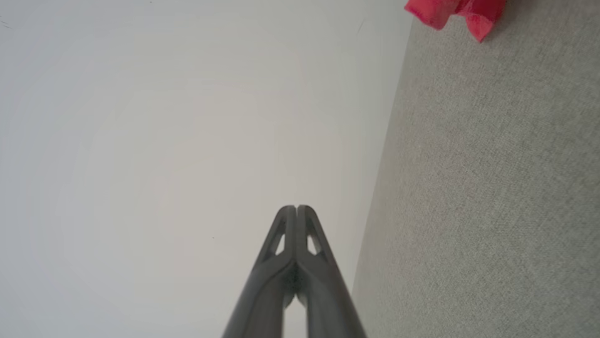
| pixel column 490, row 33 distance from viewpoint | 183 millimetres |
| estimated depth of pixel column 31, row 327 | 711 millimetres |
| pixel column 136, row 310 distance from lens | 720 millimetres |
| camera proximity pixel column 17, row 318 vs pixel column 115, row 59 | Pixel column 115, row 59 |
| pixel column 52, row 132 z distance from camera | 559 millimetres |
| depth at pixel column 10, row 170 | 576 millimetres |
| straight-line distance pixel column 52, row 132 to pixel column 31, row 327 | 527 millimetres |
